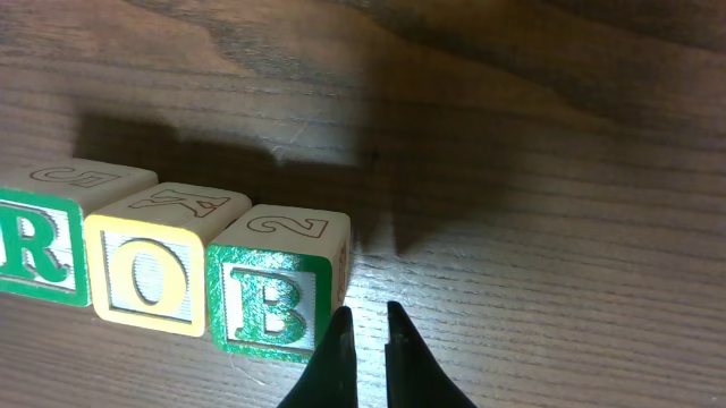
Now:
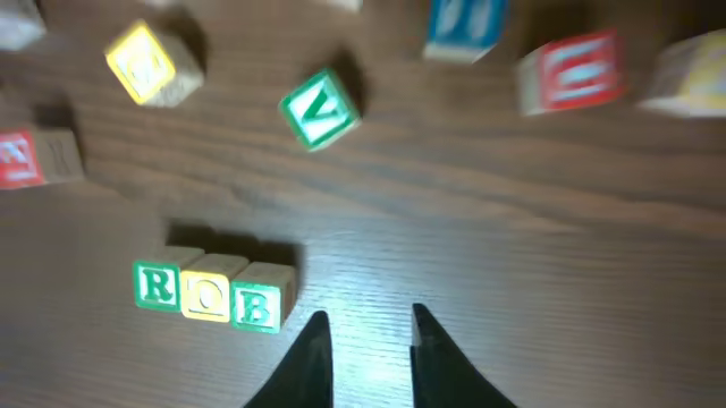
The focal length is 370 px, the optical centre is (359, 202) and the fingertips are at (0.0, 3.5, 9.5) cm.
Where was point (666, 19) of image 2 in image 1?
out of view
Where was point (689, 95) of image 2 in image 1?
out of view
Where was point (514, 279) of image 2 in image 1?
out of view
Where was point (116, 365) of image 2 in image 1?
out of view
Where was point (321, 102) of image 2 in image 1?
out of view
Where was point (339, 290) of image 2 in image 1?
[429, 272]
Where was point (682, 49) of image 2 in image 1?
out of view
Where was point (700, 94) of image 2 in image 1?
out of view
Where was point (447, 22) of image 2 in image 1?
out of view
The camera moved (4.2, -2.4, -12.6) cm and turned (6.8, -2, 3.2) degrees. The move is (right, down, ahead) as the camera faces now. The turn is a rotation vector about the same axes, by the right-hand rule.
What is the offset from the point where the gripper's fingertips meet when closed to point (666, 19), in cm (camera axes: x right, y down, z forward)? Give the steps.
Same point in image 1: out of view, so can't triangulate
Depth by eye ~ 18.3 cm
Right of the camera ~ 15.4 cm
Down from the camera ~ -9.2 cm
From the fingertips = (right, down, depth) - fingertips = (15.4, -9.2, 18.3) - (0.0, 3.5, 9.5) = (15.4, -12.7, 8.8) cm
Is that point where the fingertips would close? no
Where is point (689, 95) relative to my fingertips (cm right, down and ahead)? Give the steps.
Same point in image 1: out of view, so can't triangulate
Depth by eye ~ 16.2 cm
Right of the camera ~ 14.6 cm
Down from the camera ~ -4.7 cm
From the fingertips = (right, down, depth) - fingertips = (14.6, -4.7, 16.2) - (0.0, 3.5, 9.5) = (14.6, -8.2, 6.7) cm
Is that point where the fingertips would close? no
